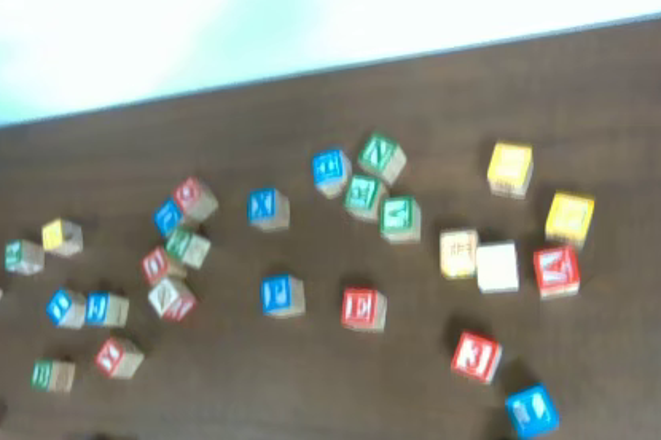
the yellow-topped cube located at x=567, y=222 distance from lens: 40.7 centimetres.
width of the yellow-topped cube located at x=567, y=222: 3.1 centimetres.
